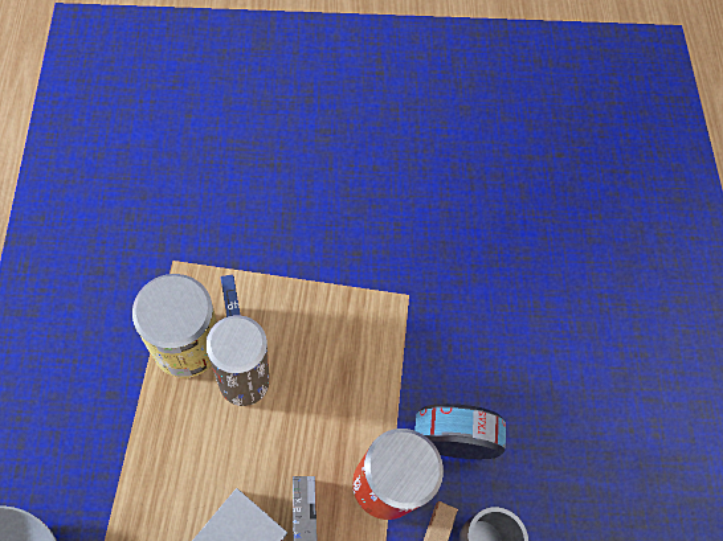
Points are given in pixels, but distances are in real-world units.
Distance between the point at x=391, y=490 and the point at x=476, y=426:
4 inches
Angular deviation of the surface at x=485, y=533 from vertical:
90 degrees
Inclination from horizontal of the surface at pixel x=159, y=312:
0 degrees
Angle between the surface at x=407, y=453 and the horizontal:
0 degrees
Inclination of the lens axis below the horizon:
65 degrees
